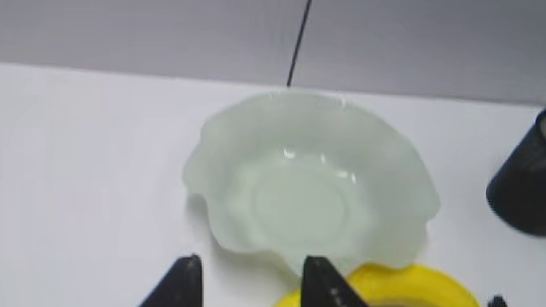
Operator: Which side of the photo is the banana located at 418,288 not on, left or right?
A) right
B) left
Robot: B)
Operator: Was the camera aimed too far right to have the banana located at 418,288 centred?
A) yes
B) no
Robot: B)
